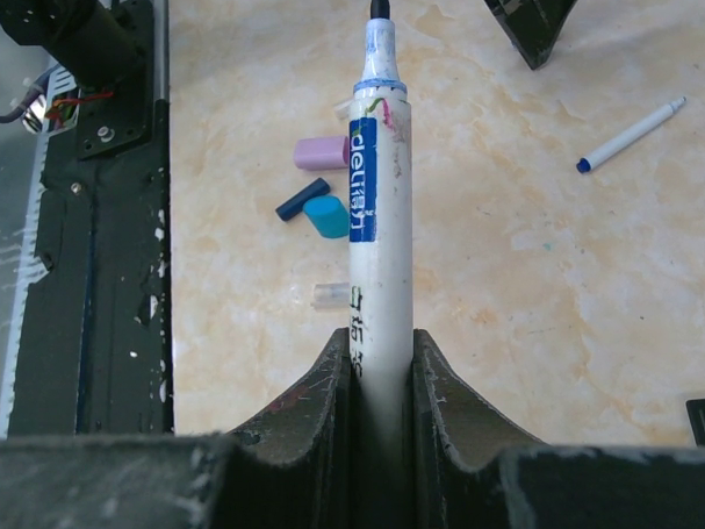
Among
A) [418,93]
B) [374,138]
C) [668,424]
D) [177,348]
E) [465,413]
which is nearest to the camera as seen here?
[465,413]

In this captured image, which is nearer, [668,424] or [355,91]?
[355,91]

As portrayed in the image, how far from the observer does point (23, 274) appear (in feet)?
1.384

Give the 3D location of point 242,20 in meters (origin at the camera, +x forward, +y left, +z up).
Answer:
(0.490, 0.103, 0.232)

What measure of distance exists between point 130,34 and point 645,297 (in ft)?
1.677

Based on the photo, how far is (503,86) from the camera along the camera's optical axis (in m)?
0.362

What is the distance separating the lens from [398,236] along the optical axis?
0.113m

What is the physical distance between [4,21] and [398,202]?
0.448 meters

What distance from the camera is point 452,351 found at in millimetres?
292

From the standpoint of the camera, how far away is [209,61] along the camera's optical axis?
479mm

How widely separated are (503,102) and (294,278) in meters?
0.195

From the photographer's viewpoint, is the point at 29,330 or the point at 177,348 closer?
the point at 177,348

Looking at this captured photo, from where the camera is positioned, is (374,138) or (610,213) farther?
(610,213)

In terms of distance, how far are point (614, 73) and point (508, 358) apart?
0.219 metres

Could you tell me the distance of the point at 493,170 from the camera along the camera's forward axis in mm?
335

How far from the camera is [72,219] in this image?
432mm

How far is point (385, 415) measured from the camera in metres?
0.109

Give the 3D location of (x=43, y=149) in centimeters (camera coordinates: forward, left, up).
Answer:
(48.5, 28.0, 10.5)

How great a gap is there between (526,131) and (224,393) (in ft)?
0.876

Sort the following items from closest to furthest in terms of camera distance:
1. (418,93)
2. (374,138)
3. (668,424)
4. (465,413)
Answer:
(465,413) < (374,138) < (668,424) < (418,93)

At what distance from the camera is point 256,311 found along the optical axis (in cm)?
34.7

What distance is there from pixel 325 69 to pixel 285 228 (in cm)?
15.2

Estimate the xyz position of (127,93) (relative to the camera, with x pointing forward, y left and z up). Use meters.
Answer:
(0.476, 0.202, 0.154)
